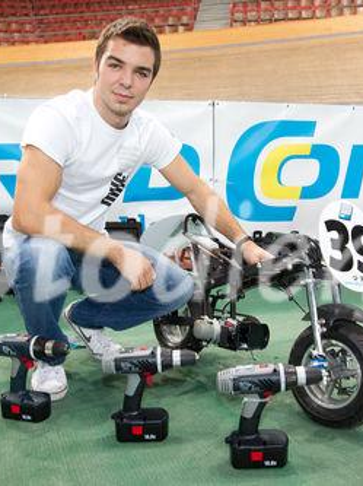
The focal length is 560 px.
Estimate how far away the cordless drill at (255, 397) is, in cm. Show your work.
Opposite edges: (216, 378), (322, 378)
Physical size ≈ 27.8 cm
Apparent size = 322 − 216 = 106 px
Depth = focal length × physical size ÷ apparent size = 560 × 27.8 ÷ 106 = 146.9 cm
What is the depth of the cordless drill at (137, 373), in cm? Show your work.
Opposite edges: (103, 361), (196, 361)
Physical size ≈ 26.6 cm
Apparent size = 196 − 103 = 93 px
Depth = focal length × physical size ÷ apparent size = 560 × 26.6 ÷ 93 = 160.2 cm
